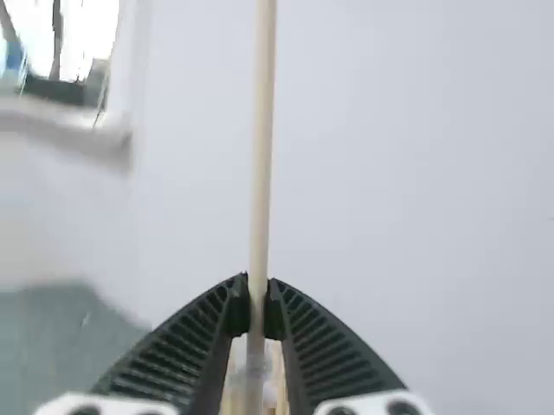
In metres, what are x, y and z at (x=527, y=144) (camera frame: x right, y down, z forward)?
(0.210, -0.049, 0.326)

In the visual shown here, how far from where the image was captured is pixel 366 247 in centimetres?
40.5

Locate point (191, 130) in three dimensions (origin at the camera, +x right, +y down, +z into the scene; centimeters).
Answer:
(-10.1, -9.2, 48.8)

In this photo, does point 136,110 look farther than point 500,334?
Yes

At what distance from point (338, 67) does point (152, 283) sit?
387 mm

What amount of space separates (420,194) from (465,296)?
10.3cm

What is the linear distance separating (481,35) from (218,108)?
276 mm

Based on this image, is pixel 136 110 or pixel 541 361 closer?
pixel 541 361

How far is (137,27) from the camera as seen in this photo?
20.03 inches

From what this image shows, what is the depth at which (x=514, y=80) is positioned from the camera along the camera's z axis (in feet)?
1.071

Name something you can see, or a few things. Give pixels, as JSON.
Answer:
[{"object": "wooden chopstick", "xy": [260, 129]}]

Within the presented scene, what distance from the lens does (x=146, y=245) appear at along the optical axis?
562mm

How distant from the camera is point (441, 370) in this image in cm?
38.8

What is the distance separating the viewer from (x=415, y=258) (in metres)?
0.383

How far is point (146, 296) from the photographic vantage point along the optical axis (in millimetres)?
578

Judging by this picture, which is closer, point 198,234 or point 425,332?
point 425,332

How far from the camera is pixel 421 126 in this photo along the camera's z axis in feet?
1.200

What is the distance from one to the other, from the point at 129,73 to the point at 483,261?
18.64 inches
